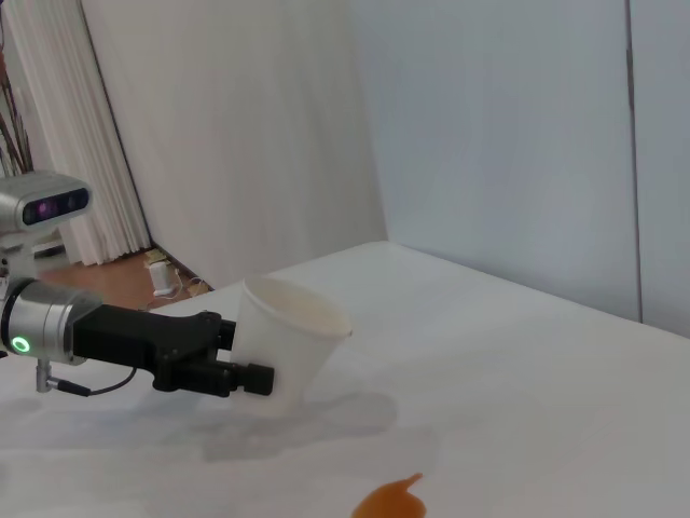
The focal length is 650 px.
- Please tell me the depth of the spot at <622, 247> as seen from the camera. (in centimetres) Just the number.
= 54.4
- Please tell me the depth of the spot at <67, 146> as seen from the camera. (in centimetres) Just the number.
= 323.6
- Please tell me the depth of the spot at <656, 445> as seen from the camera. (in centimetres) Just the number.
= 39.3
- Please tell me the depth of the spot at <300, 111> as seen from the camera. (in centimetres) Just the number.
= 131.1
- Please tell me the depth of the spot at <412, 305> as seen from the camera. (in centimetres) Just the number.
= 65.9
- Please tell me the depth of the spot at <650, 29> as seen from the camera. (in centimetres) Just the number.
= 46.8
